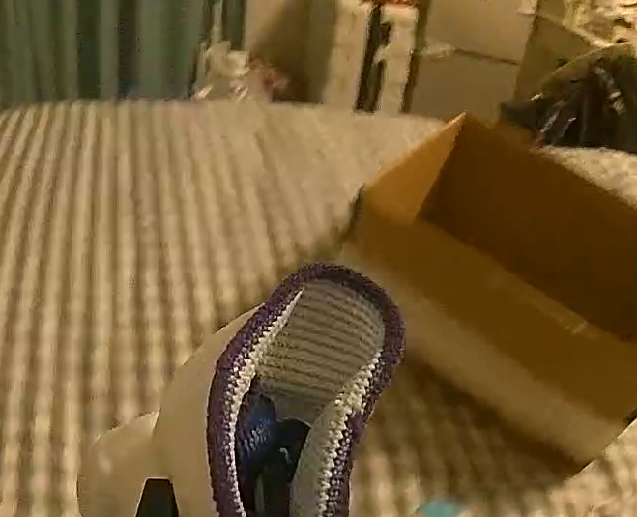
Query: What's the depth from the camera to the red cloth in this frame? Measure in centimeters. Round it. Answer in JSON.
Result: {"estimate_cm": null}
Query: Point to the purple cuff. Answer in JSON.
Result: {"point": [281, 420]}
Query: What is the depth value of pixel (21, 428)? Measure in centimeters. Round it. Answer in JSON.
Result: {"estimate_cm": 31}
